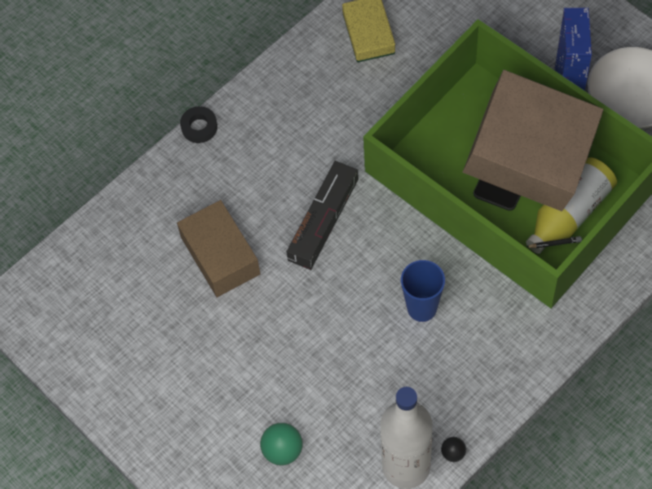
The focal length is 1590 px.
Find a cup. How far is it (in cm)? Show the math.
Position in the image: (422, 288)
Endpoints: (403, 290), (442, 290)
Apparent size = 442 - 403 = 39 px
Physical size ≈ 6.3 cm
Distance from the camera = focal length * physical size / apparent size = 1590 * 6.3 / 39 = 256.8 cm
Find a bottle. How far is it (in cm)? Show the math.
Position in the image: (406, 441)
Endpoints: (381, 437), (431, 437)
Apparent size = 431 - 381 = 50 px
Physical size ≈ 7.3 cm
Distance from the camera = focal length * physical size / apparent size = 1590 * 7.3 / 50 = 232.1 cm
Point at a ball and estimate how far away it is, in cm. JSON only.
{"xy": [453, 449], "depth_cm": 244.6}
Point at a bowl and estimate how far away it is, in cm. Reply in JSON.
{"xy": [625, 84], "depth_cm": 276.3}
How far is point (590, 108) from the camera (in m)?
2.568
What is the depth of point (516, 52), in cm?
267.0
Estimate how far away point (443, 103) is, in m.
2.763
